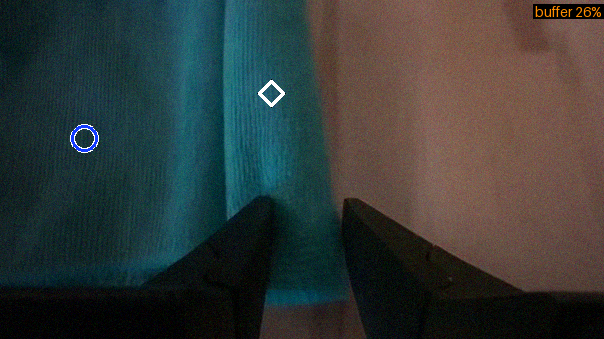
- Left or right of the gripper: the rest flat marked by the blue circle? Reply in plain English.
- Left, that's it.
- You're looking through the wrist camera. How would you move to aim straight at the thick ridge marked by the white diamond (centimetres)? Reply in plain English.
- 1.3cm to the left and 3.3cm up should do it.
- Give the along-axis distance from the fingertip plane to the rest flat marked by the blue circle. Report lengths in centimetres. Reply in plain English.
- About 3.8cm, forward only.
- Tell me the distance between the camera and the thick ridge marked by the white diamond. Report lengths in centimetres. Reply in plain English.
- The thick ridge marked by the white diamond sits about 11.7cm away.
